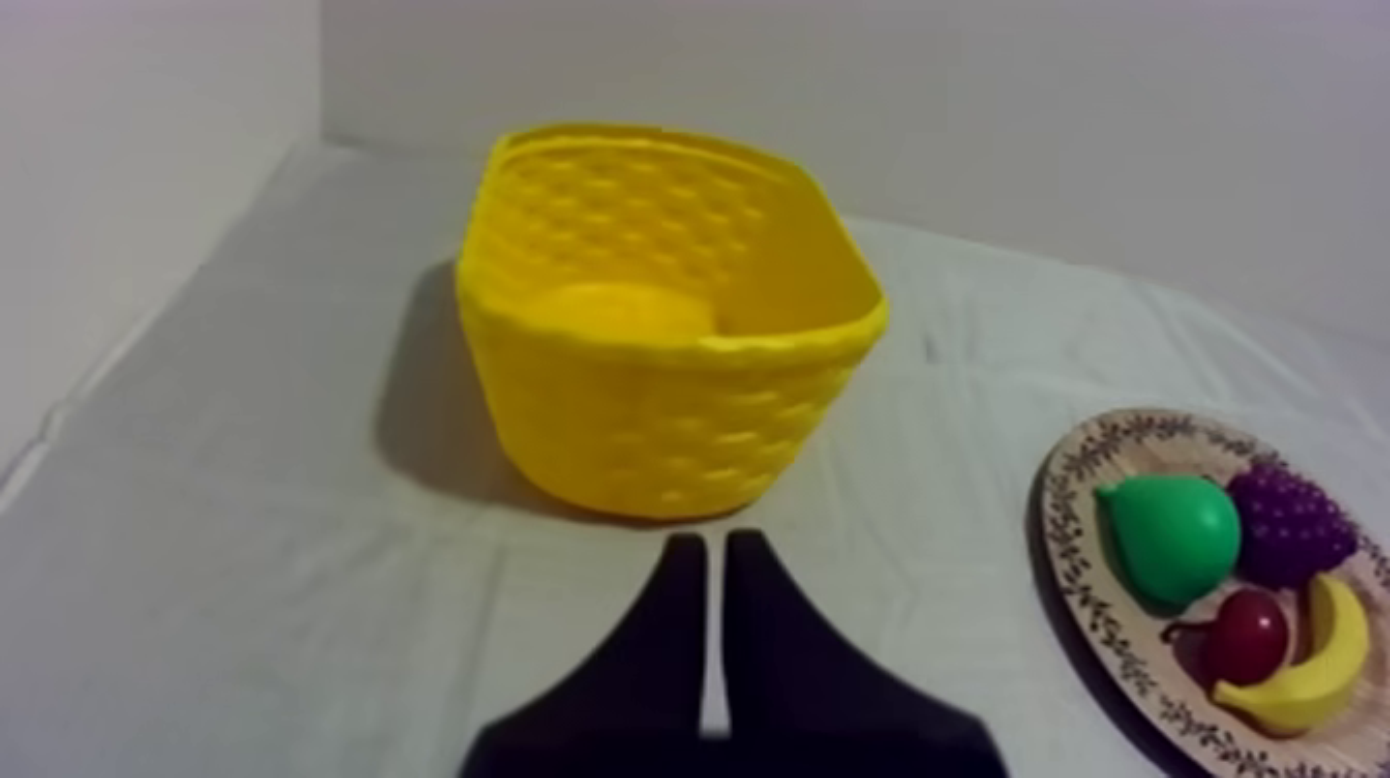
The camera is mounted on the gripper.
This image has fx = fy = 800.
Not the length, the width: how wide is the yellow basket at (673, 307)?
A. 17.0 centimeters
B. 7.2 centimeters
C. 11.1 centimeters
A
